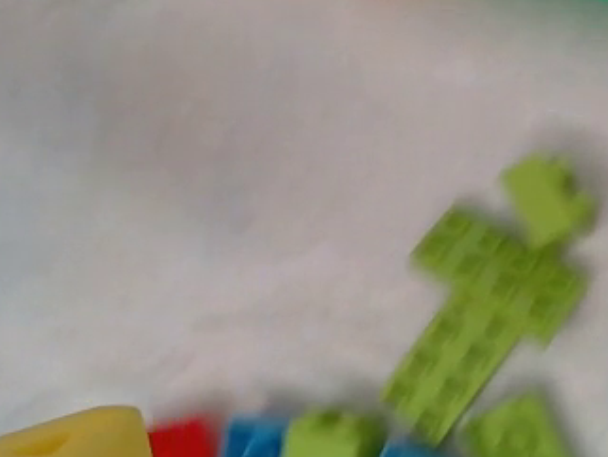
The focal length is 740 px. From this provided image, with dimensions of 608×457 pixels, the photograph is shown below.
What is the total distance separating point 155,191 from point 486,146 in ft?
0.584

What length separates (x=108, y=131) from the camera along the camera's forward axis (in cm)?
42.2

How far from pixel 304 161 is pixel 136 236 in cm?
10.3

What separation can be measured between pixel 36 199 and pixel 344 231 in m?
0.197

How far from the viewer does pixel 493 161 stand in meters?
0.310

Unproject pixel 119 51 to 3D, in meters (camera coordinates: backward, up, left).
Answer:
(-0.428, 0.101, 0.104)

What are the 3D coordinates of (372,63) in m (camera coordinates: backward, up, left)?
(-0.347, 0.079, -0.033)

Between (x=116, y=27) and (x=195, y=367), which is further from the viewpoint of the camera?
(x=116, y=27)

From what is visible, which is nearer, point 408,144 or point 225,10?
point 408,144

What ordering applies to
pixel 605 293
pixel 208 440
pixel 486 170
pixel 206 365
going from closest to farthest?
1. pixel 605 293
2. pixel 486 170
3. pixel 208 440
4. pixel 206 365

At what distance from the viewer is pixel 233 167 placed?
376mm

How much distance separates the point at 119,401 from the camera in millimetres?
387

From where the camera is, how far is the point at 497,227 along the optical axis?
29.9 cm

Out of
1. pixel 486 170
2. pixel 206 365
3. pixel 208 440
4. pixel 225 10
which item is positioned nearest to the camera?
pixel 486 170

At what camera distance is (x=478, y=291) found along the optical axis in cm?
28.5

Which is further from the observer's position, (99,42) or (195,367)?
(99,42)

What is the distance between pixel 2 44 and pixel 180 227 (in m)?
0.195

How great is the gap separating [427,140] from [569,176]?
70mm

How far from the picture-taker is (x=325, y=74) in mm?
359

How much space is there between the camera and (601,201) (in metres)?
0.286

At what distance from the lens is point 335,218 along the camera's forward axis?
34.4 centimetres

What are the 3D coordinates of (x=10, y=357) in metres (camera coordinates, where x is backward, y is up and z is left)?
(-0.428, -0.069, 0.158)

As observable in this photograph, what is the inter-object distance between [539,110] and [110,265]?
23.4 centimetres
